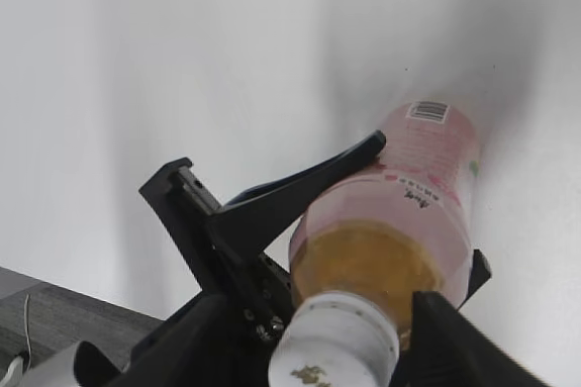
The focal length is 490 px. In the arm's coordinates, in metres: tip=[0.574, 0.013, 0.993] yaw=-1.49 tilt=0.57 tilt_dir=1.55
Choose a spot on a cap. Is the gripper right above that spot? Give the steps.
Cap: pixel (335, 356)
Going straight down, the gripper lands at: (320, 328)
Offset right in the image ~ 0.007 m
Offset up in the image ~ -0.003 m
Image right, in the arm's axes = (cos(yaw), sin(yaw)) = (cos(-1.49), sin(-1.49)) = (0.081, -0.997)
Image up, in the arm's axes = (-sin(yaw), cos(yaw)) = (0.997, 0.081)
Move = offset right * image right + offset up * image up = 0.007 * (0.081, -0.997) + (-0.003) * (0.997, 0.081) = (-0.002, -0.007) m
Goal = tip + move = (0.574, 0.013) + (-0.002, -0.007) = (0.572, 0.006) m
Length of the move = sqrt((-0.002)**2 + (-0.007)**2) = 0.007 m
Lined up (within 0.02 m)? 0.007 < 0.02, so yes
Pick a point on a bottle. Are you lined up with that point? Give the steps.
Bottle: pixel (382, 237)
Going straight down, the gripper lands at: (320, 328)
Offset right in the image ~ -0.002 m
Offset up in the image ~ 0.009 m
Image right, in the arm's axes = (cos(yaw), sin(yaw)) = (cos(-1.49), sin(-1.49)) = (0.081, -0.997)
Image up, in the arm's axes = (-sin(yaw), cos(yaw)) = (0.997, 0.081)
Move = offset right * image right + offset up * image up = -0.002 * (0.081, -0.997) + 0.009 * (0.997, 0.081) = (0.009, 0.003) m
Goal = tip + move = (0.574, 0.013) + (0.009, 0.003) = (0.583, 0.016) m
Length of the move = sqrt(0.009**2 + 0.003**2) = 0.009 m
Lined up (within 0.02 m)? 0.009 < 0.02, so yes
